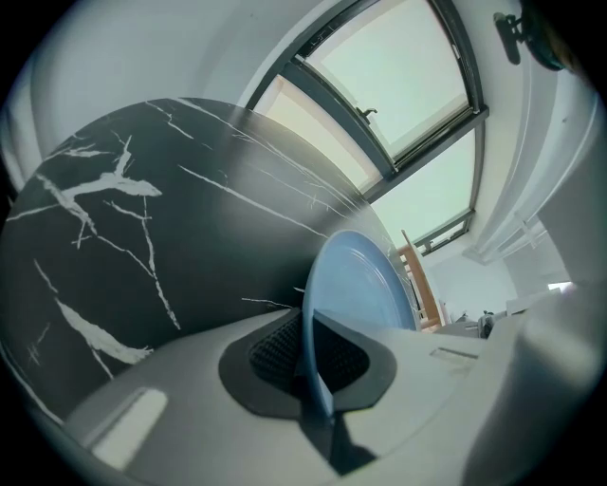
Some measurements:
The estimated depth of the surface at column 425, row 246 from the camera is 210 cm.
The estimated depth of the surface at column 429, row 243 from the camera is 202 cm.
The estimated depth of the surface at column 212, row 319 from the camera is 7 cm.
